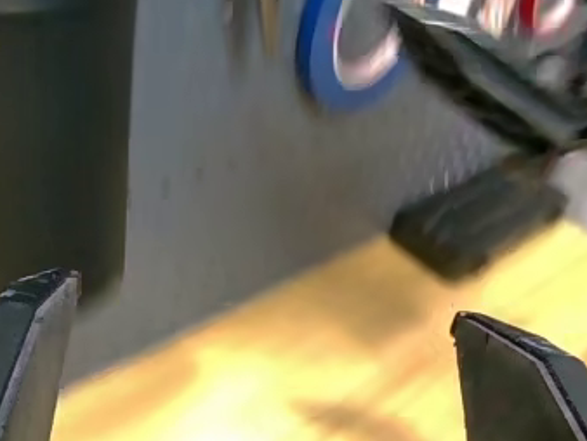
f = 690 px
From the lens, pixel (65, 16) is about 159 mm away.
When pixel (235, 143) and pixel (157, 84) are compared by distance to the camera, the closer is pixel (157, 84).
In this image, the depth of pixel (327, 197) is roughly 501 mm.
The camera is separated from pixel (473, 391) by 116 mm.
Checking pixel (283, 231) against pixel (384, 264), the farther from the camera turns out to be pixel (384, 264).
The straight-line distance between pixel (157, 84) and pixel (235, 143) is 75 mm.
